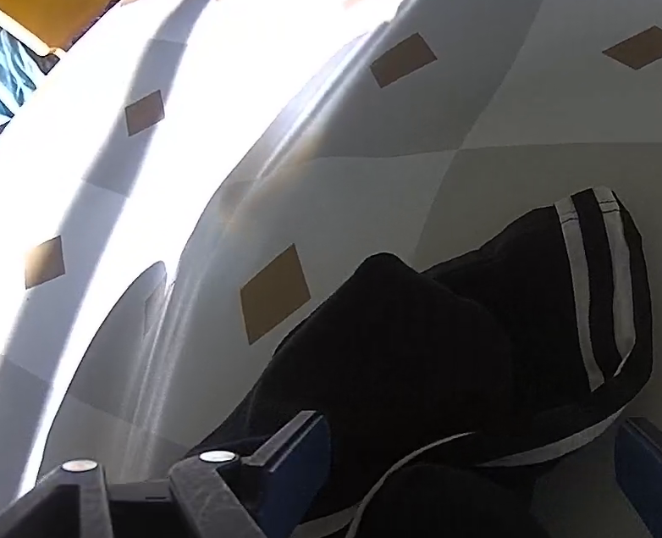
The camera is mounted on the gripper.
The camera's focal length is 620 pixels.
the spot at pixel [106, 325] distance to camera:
51 cm
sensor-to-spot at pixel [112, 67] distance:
68 cm
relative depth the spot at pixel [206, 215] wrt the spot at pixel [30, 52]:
-30 cm
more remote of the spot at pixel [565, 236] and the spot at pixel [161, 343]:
the spot at pixel [161, 343]
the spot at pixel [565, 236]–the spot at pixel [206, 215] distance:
30 cm
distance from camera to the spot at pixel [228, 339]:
36 cm
